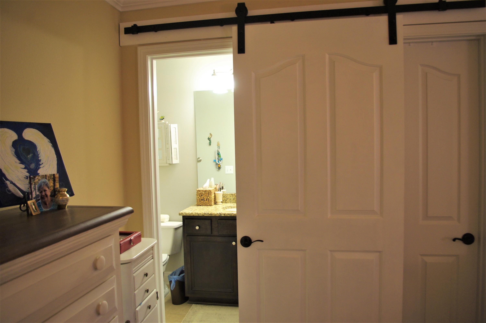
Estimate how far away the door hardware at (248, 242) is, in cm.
202.2
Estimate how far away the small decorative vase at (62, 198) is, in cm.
136.5
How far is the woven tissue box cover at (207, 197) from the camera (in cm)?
361.4
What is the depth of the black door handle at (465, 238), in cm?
198.4
